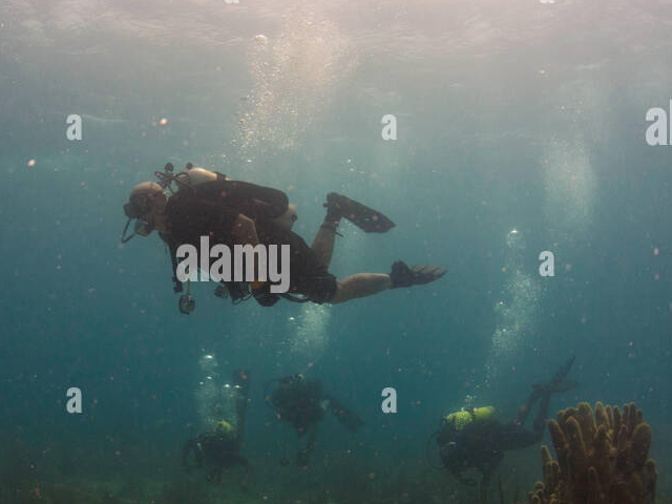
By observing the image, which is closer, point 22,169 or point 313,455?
point 313,455

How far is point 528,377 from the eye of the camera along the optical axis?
81.7 meters

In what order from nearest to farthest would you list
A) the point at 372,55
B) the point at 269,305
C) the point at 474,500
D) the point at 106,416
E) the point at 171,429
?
1. the point at 269,305
2. the point at 474,500
3. the point at 372,55
4. the point at 171,429
5. the point at 106,416

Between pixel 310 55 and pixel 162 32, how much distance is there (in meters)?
6.03

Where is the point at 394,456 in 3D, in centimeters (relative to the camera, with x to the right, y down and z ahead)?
(200, 774, 2192)

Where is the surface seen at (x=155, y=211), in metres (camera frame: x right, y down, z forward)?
(-2.07, -0.44, 6.43)

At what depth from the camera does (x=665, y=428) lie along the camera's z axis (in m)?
30.9

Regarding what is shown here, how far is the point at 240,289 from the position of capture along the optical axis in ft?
21.7

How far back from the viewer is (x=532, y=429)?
11631 millimetres

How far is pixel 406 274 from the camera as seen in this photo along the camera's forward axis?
24.1 ft

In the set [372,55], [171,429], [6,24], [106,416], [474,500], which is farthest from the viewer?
[106,416]

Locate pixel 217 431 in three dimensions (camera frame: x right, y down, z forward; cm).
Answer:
(-255, 382, 1179)

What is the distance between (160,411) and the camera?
2611 inches

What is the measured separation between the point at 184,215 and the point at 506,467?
44.1 feet

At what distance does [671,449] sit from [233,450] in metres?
18.0

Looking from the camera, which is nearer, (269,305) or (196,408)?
(269,305)

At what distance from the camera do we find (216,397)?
27013 mm

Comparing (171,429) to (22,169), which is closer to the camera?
(171,429)

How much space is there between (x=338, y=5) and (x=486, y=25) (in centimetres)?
593

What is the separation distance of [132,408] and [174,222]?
49921 mm

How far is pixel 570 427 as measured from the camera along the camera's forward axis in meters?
5.75

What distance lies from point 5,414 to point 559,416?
129 ft

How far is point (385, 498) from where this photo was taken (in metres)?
14.0
